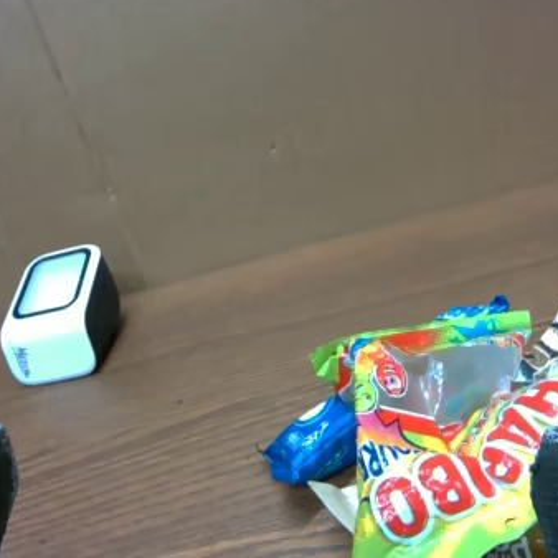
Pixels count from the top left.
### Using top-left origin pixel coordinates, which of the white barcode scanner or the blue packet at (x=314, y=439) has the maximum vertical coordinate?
the blue packet

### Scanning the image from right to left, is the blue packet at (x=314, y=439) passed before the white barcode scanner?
yes

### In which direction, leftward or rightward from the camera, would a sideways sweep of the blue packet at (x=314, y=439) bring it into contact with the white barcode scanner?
leftward

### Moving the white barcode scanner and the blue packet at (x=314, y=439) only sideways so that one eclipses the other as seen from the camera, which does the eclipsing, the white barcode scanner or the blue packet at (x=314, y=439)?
the blue packet

